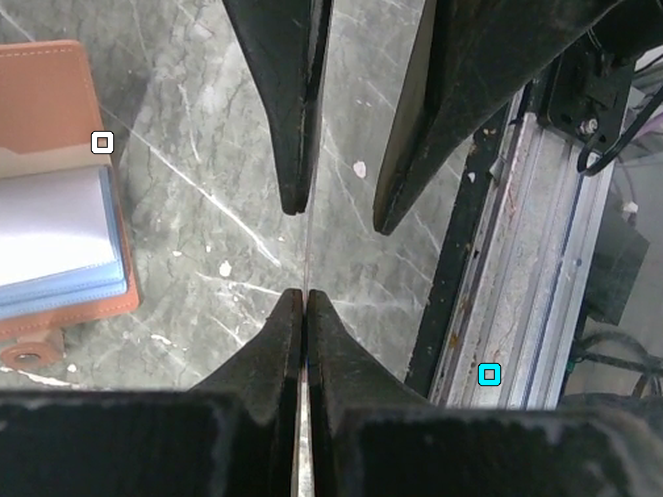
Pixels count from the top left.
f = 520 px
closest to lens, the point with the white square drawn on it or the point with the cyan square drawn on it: the point with the white square drawn on it
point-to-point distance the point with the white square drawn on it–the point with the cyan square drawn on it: 28.7 cm
